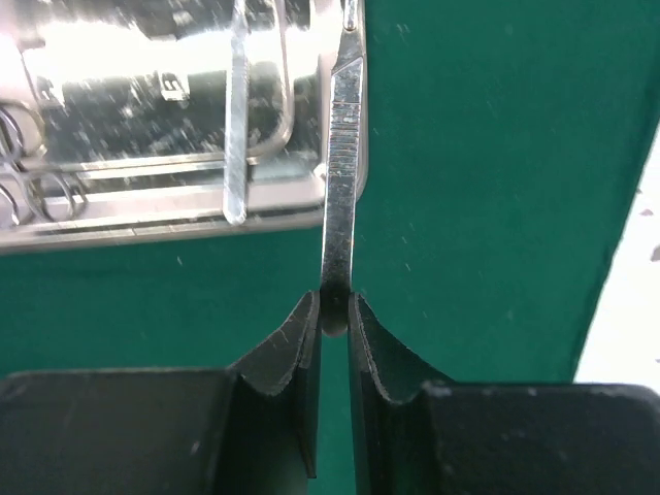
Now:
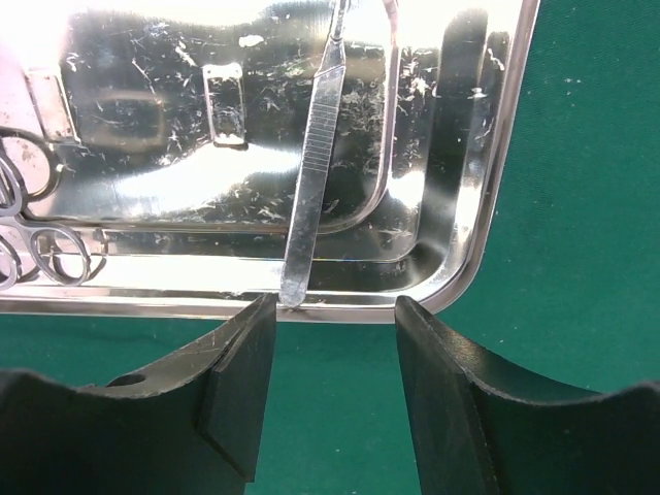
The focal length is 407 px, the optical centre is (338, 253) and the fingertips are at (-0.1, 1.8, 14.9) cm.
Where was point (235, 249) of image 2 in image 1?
[187, 180]
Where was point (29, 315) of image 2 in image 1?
[23, 258]
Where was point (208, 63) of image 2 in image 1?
[153, 34]
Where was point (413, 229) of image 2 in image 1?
[316, 149]
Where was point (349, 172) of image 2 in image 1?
[262, 107]
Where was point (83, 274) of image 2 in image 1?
[69, 215]
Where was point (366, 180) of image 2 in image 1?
[275, 111]
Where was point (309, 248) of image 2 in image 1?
[242, 169]
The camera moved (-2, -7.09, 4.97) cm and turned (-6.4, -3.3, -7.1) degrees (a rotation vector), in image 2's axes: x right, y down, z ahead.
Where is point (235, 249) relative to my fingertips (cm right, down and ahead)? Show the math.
Match in image 1: (187, 180)
Lens distortion: small
Corrected for the turn = (187, 180) rotated by (6.4, 3.3, 7.1) degrees = (222, 117)
Parallax in y = 117 - 249 = -132 px
Pixels from centre = 117 - 253 = -136 px
Depth = (focal length * move down - pixels from centre * move ahead) / parallax = (407 * (-7.09) - (-136) * 4.97) / (-132) = (-2885.63 - (-675.92)) / (-132) = -2209.71 / (-132) = 16.7 cm
Right of the camera = (x - centre x) * depth / focal length = (235 - 338) * 16.7 / 407 = -4.2 cm
Down from the camera = (y - centre y) * depth / focal length = (249 - 253) * 16.7 / 407 = -0.2 cm
From the fingertips = (right, down, depth) - fingertips = (-4.2, -0.2, 16.7) - (-0.1, 1.8, 14.9) = (-4.1, -2.0, 1.8) cm
Would the fingertips close on that exact spot? no
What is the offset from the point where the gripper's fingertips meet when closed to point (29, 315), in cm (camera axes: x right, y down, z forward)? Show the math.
Match in image 1: (23, 258)
Lens distortion: small
Corrected for the turn = (23, 258) rotated by (6.4, 3.3, 7.1) degrees = (60, 177)
Parallax in y = 177 - 315 = -138 px
Pixels from centre = 177 - 253 = -76 px
Depth = (focal length * move down - pixels from centre * move ahead) / parallax = (407 * (-7.09) - (-76) * 4.97) / (-138) = (-2885.63 - (-377.72)) / (-138) = -2507.91 / (-138) = 18.2 cm
Right of the camera ≈ -14.0 cm
Down from the camera ≈ 2.8 cm
From the fingertips = (right, down, depth) - fingertips = (-14.0, 2.8, 18.2) - (-0.1, 1.8, 14.9) = (-13.9, 1.0, 3.3) cm
Would the fingertips close on that exact spot? no
